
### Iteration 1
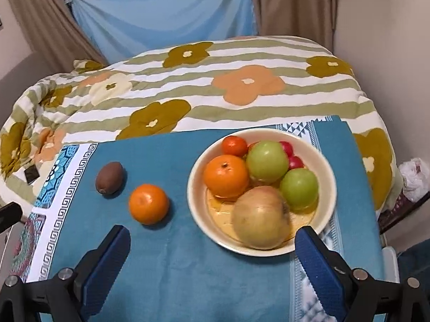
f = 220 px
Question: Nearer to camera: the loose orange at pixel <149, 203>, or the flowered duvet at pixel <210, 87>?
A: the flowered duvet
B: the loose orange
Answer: B


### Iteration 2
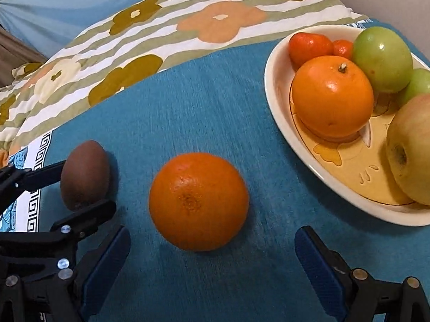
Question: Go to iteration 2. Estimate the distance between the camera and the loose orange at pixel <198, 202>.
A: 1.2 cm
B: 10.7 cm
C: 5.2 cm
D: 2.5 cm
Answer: B

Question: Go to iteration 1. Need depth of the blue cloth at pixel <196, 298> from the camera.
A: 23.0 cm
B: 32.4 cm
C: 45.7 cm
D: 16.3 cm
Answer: A

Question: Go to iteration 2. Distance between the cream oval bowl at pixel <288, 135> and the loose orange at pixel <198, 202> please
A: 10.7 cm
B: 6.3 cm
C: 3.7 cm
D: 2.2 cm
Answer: B

